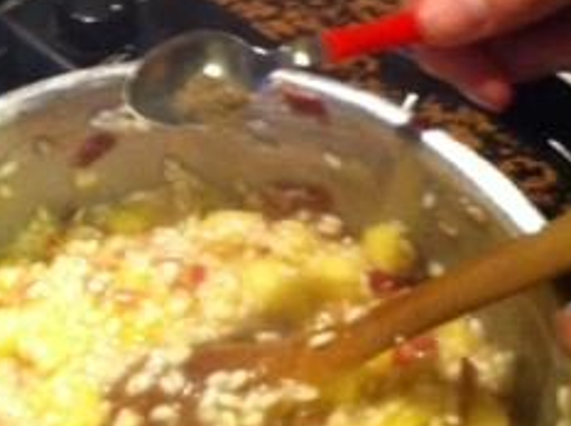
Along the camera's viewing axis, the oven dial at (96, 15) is 758mm out.
